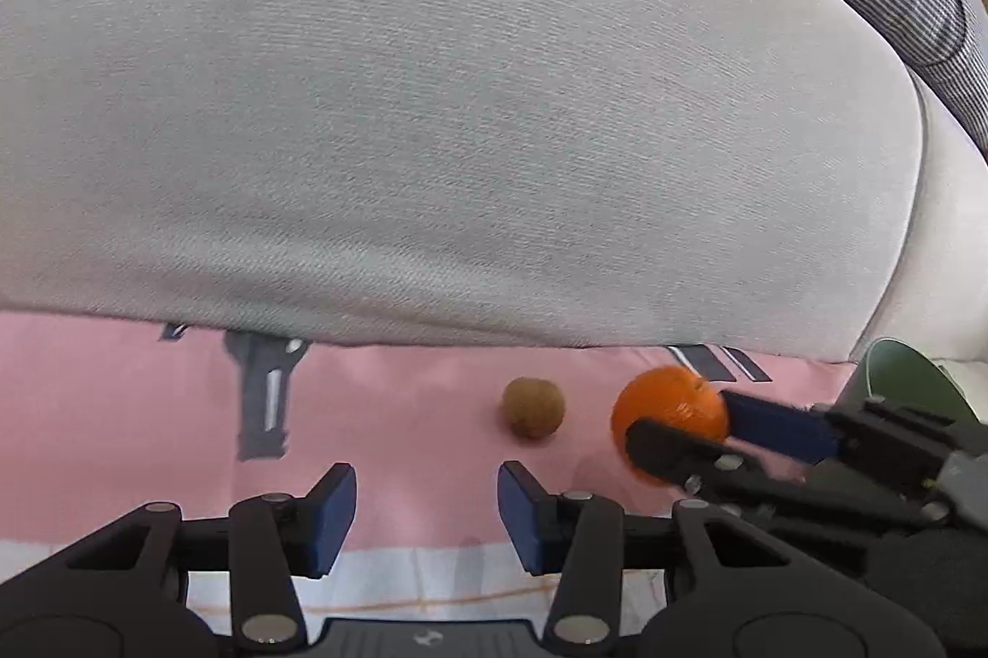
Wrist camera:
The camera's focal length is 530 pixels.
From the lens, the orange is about 16.9 cm away.
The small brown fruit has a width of 2.7 cm.
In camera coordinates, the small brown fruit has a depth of 21.5 cm.
